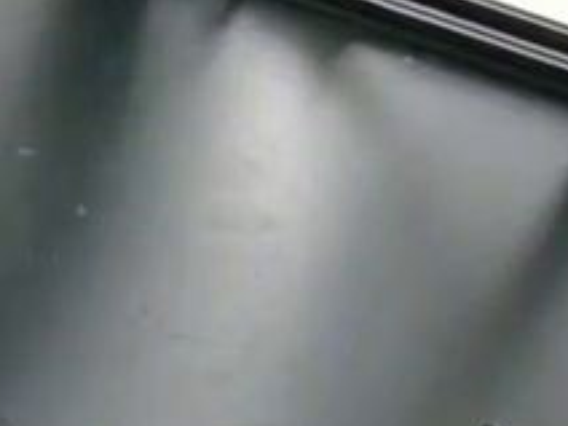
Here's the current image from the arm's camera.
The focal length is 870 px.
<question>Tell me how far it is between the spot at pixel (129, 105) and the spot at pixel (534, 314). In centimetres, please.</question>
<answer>Roughly 21.5 centimetres in a straight line.</answer>
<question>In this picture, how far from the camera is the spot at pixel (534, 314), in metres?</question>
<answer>Somewhere near 0.404 metres.</answer>
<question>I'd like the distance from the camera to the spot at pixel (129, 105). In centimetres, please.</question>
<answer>Depth: 43.2 centimetres.</answer>
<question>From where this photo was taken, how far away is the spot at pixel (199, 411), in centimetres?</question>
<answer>It's about 30.1 centimetres away.</answer>
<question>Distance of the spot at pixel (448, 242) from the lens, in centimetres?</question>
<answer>About 42.6 centimetres.</answer>
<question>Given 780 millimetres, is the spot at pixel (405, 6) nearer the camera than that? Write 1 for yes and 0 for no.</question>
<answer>1</answer>
